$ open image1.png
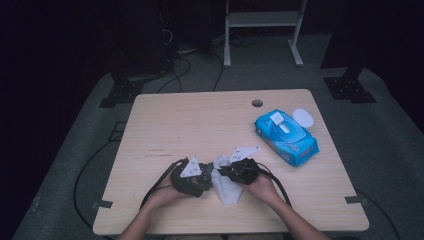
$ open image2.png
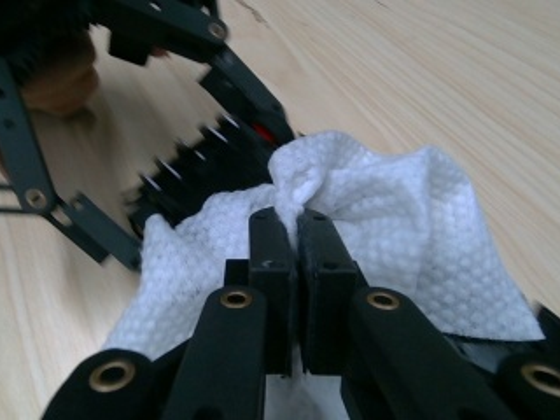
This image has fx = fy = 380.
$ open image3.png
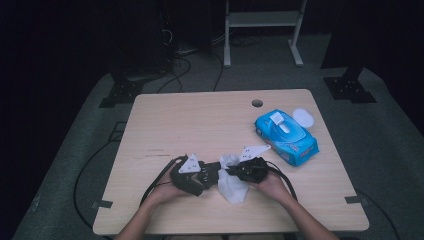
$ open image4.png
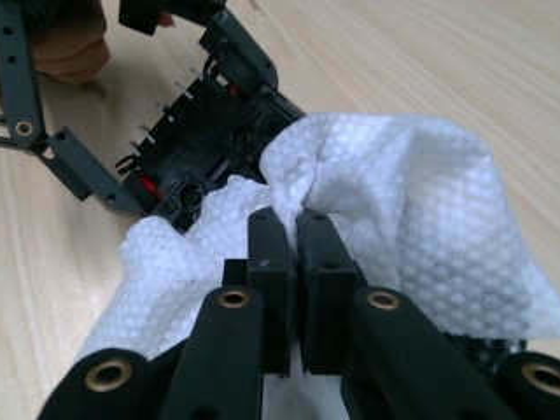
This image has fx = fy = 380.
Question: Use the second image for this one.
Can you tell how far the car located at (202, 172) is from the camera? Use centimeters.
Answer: roughly 13.3 centimeters

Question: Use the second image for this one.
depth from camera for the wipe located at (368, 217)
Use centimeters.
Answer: roughly 10.4 centimeters

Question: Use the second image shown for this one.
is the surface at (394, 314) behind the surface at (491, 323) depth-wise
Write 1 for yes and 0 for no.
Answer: 0

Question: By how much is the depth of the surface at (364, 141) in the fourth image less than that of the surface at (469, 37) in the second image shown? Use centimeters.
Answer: 15.1 centimeters

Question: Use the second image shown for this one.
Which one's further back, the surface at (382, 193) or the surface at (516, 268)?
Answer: the surface at (516, 268)

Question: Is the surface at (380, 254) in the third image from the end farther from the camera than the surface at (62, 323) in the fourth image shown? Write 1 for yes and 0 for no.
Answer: 0

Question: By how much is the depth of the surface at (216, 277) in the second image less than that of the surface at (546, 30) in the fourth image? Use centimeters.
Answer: 15.9 centimeters

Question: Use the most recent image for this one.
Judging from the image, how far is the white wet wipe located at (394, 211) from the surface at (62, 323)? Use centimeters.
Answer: roughly 12.7 centimeters

